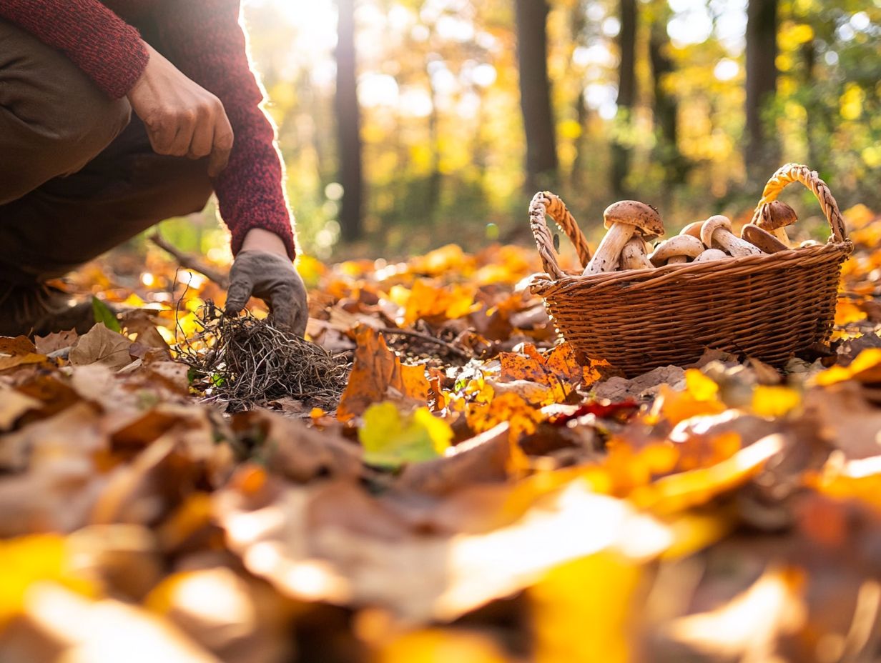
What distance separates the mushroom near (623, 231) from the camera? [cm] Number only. 136.1
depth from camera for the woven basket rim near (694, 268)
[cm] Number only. 119.0
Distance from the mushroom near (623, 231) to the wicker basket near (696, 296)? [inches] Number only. 6.9
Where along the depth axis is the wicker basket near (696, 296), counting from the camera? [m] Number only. 1.214
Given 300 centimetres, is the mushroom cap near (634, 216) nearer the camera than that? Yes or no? Yes
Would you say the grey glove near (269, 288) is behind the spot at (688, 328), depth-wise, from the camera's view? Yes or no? Yes
